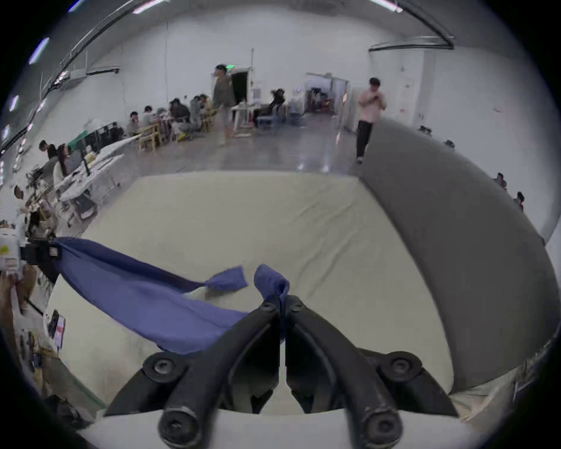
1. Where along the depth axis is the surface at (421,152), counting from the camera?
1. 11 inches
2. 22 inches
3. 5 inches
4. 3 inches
2
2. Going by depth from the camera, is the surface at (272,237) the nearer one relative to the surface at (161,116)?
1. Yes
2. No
1
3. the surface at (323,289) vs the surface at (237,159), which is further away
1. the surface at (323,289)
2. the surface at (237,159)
2
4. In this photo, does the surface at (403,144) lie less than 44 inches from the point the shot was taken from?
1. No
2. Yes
2
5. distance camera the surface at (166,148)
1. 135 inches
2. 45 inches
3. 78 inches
1
